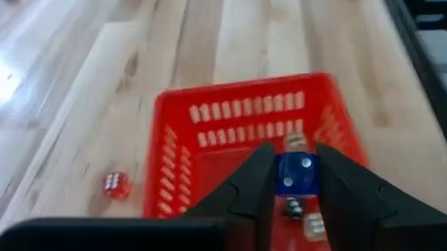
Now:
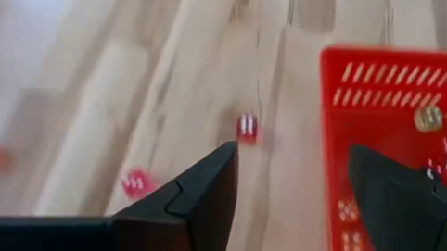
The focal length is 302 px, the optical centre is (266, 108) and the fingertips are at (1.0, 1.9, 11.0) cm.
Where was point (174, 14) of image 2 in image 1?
[65, 96]
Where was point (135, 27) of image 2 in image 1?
[26, 115]
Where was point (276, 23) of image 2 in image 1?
[159, 86]
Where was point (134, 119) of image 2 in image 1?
[7, 200]
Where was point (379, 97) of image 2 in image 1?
[244, 132]
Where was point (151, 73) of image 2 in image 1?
[33, 153]
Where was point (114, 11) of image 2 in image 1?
[7, 105]
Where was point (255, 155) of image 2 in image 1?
[128, 208]
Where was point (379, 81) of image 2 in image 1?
[231, 117]
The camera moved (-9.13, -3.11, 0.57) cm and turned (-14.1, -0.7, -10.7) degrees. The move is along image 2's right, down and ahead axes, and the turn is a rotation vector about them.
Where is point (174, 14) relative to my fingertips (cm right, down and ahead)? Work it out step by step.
In image 1: (65, 96)
Lens distortion: small
With the camera's turn undone = (65, 96) rotated by (14.1, 0.7, 10.7) degrees = (72, -19)
Shift in x = 72 - 174 = -102 px
Pixels from centre = 72 - 266 = -194 px
Depth = (focal length * move right - pixels from centre * move ahead) / shift = (302 * (-9.13) - (-194) * 0.57) / (-102) = (-2757.26 - (-110.58)) / (-102) = -2646.68 / (-102) = 25.9 cm
Right of the camera = (x - centre x) * depth / focal length = (174 - 266) * 25.9 / 302 = -7.9 cm
Down from the camera = (y - centre y) * depth / focal length = (14 - 108) * 25.9 / 302 = -8.1 cm
From the fingertips = (right, down, depth) - fingertips = (-7.9, -8.1, 25.9) - (1.0, 1.9, 11.0) = (-8.9, -10.0, 14.9) cm
Would the fingertips close on that exact spot? no
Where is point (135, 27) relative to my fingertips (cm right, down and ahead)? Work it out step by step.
In image 1: (26, 115)
Lens distortion: small
With the camera's turn undone = (26, 115) rotated by (14.1, 0.7, 10.7) degrees = (32, -6)
Shift in x = 32 - 135 = -103 px
Pixels from centre = 32 - 266 = -234 px
Depth = (focal length * move right - pixels from centre * move ahead) / shift = (302 * (-9.13) - (-234) * 0.57) / (-103) = (-2757.26 - (-133.38)) / (-103) = -2623.88 / (-103) = 25.5 cm
Right of the camera ≈ -11.1 cm
Down from the camera ≈ -7.0 cm
From the fingertips = (right, down, depth) - fingertips = (-11.1, -7.0, 25.5) - (1.0, 1.9, 11.0) = (-12.1, -8.9, 14.5) cm
Would the fingertips close on that exact spot? no
